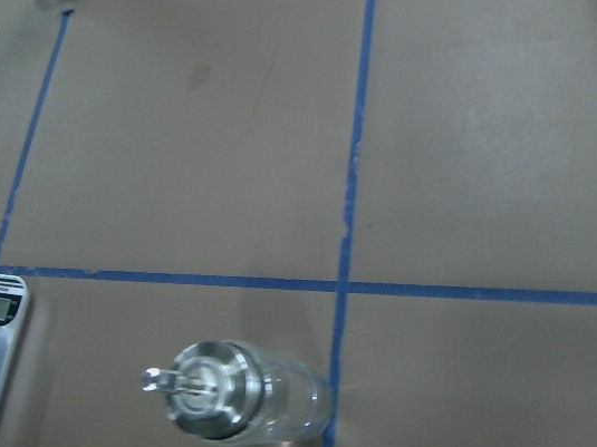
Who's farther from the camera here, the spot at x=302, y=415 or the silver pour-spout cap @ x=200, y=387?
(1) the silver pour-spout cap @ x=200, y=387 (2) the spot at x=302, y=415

(2) the spot at x=302, y=415

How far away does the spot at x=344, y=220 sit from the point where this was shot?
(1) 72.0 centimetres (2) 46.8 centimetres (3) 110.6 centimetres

(2) 46.8 centimetres

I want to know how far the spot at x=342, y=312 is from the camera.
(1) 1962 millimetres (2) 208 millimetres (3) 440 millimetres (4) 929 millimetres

(3) 440 millimetres

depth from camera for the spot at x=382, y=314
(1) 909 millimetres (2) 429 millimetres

(2) 429 millimetres

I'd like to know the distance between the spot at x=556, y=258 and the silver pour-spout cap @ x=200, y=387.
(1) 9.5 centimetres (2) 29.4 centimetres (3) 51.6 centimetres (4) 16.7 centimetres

(2) 29.4 centimetres

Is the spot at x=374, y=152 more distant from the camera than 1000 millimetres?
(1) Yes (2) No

(2) No

